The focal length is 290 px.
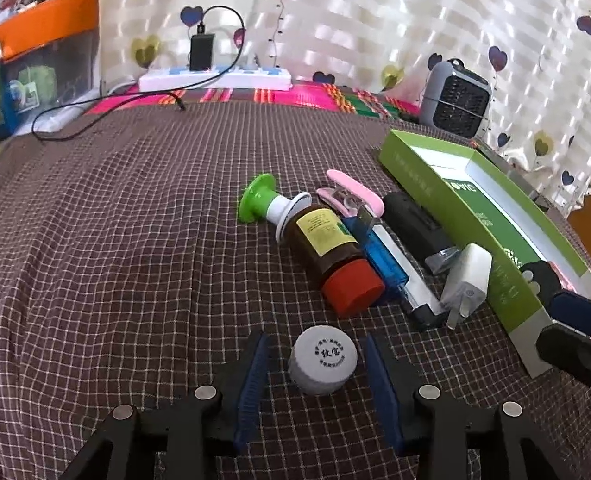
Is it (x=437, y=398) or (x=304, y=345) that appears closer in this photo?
(x=437, y=398)

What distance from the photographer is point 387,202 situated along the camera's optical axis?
0.652ft

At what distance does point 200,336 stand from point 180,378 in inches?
0.90

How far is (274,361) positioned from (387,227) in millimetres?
128

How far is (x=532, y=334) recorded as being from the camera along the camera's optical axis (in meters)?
0.12

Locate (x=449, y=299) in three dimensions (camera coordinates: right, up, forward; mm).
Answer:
(88, -33, 144)

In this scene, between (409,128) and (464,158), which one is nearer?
(464,158)

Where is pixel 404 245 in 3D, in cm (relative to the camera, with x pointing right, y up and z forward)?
(7.6, -0.3, 19.0)

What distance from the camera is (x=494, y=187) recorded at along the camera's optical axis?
27.7 cm

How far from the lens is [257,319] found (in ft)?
0.44

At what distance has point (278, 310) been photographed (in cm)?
14.0

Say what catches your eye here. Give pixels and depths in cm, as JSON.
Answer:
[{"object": "blue lighter", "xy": [378, 255], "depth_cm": 15.0}, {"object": "black case", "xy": [412, 225], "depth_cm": 18.2}, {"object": "white charger", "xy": [466, 285], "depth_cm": 13.4}, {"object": "red cap", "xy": [354, 287], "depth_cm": 12.6}, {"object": "pink clip", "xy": [352, 188], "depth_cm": 18.8}, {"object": "green suction cup", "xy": [256, 198], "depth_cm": 16.3}]

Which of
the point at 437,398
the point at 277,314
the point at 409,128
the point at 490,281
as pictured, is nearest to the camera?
the point at 437,398

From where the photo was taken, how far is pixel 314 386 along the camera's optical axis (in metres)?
0.10

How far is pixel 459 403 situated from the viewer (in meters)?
0.06

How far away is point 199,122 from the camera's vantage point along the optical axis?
285 millimetres

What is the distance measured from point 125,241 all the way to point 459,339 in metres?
0.21

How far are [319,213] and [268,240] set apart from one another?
39 millimetres
